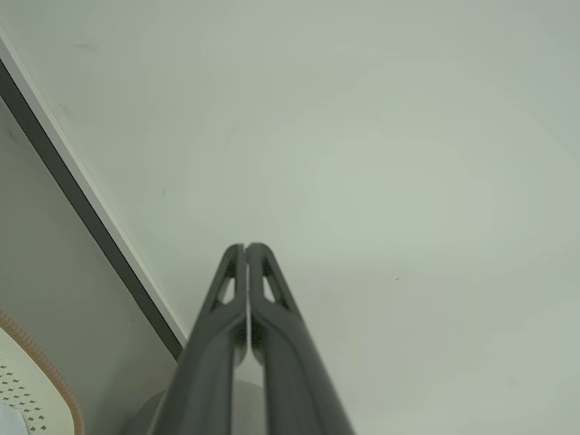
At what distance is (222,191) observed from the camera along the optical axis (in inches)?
27.44

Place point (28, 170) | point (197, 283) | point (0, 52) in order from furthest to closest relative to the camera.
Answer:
1. point (197, 283)
2. point (28, 170)
3. point (0, 52)

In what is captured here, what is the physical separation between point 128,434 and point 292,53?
750 millimetres

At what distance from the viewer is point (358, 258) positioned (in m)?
0.785

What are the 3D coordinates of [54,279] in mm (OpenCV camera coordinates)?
(-431, 114, 616)

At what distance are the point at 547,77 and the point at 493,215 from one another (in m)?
0.248

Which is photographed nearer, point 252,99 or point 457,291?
point 252,99

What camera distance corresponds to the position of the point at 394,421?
109.6 cm

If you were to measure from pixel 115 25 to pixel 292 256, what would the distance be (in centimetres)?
53.0

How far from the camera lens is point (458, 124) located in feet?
2.106

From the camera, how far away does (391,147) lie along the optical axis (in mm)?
660

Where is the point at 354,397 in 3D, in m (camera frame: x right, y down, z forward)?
(0.181, 0.505, 1.036)

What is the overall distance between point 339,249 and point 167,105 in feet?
1.425

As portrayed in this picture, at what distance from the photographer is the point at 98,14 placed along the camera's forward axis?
20.86 inches

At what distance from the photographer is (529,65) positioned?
0.594 metres

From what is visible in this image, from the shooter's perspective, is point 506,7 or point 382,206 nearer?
point 506,7

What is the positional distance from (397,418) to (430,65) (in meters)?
0.962

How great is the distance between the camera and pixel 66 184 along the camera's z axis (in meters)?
0.672

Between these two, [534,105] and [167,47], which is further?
[534,105]

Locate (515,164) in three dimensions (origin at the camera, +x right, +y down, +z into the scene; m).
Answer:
(0.386, -0.090, 0.680)

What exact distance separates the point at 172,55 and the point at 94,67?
13.7cm

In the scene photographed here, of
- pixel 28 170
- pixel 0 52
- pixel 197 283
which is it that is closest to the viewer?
pixel 0 52

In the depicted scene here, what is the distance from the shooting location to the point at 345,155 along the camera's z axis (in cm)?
66.7
